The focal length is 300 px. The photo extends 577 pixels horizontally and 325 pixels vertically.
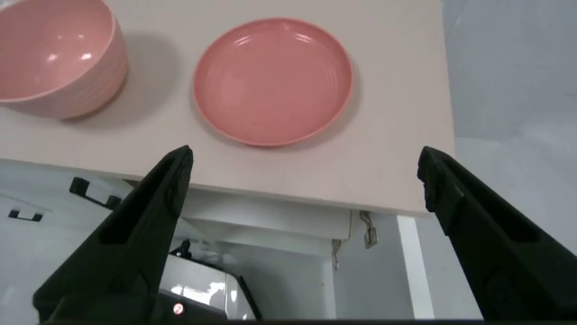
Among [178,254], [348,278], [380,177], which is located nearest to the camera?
[380,177]

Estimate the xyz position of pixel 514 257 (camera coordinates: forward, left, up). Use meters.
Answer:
(0.070, -0.056, -0.023)

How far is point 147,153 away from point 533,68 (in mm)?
1015

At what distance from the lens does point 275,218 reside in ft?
2.04

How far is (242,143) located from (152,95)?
0.13 m

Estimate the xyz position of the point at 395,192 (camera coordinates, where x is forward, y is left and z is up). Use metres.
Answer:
(0.269, -0.102, -0.028)

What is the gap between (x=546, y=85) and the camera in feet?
2.81

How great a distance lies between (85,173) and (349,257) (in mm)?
466

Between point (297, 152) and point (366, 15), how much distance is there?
0.20 meters

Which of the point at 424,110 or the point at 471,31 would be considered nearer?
the point at 424,110

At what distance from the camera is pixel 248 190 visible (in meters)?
0.28

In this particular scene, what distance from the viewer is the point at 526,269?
66 mm

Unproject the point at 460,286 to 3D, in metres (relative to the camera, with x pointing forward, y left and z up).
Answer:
(0.849, -0.515, -0.366)

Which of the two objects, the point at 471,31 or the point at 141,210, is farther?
the point at 471,31

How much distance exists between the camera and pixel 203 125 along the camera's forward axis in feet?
1.03

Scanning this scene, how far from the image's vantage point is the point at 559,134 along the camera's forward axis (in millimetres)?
1009

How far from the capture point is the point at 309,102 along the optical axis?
315 millimetres

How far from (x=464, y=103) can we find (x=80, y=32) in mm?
1030

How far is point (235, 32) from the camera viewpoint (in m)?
0.35

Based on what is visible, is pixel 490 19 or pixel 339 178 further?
pixel 490 19

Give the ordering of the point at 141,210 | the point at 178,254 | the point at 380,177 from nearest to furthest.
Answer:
the point at 141,210
the point at 380,177
the point at 178,254

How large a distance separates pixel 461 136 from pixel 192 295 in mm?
1108

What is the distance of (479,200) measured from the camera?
93 mm
